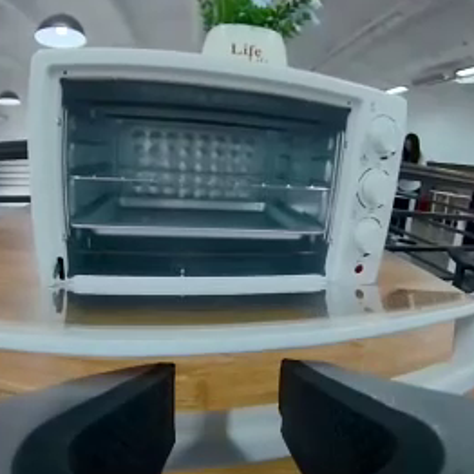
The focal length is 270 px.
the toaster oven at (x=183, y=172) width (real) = 250 millimetres
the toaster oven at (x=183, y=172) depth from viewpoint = 503 millimetres
